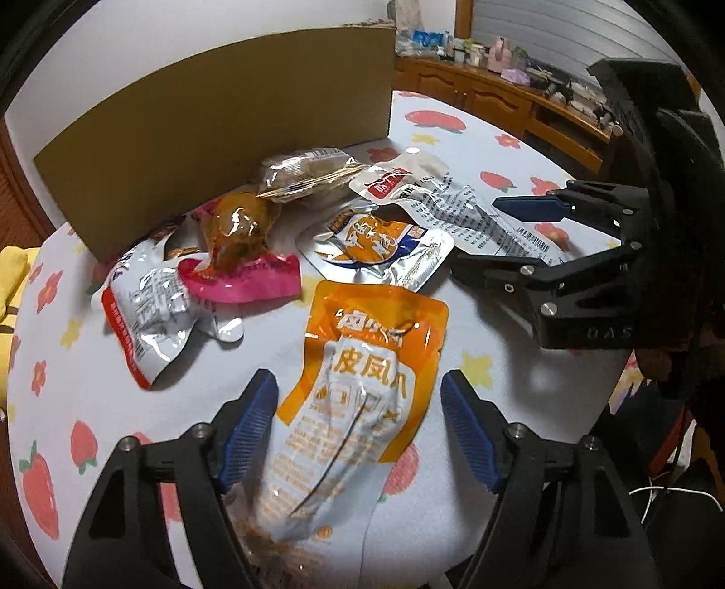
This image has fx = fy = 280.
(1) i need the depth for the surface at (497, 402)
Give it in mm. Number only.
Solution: 120
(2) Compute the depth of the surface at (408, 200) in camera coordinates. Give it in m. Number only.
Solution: 0.174
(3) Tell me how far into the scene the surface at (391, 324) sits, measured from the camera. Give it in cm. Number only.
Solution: 12.7
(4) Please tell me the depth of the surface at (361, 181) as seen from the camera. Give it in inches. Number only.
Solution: 7.2
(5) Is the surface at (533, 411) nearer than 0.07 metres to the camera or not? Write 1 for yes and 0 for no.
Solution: 0
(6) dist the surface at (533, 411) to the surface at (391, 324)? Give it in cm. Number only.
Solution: 8.9
